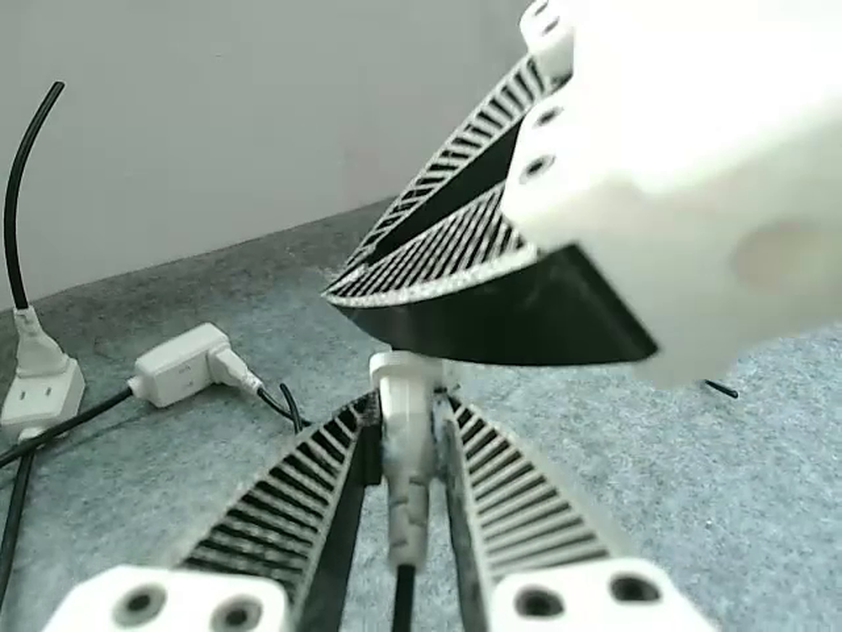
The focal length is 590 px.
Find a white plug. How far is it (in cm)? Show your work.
Position in the image: (194, 361)
Edges: (187, 332), (196, 393)
Span in pixels = √((196 − 187)² + (393 − 332)²) = 62 px
True span ≈ 3.5 cm
Depth = focal length × true span / span in pixels = 590 × 3.5 / 62 = 33.3 cm
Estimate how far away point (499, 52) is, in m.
0.656
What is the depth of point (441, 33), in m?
0.588
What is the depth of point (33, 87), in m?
0.375
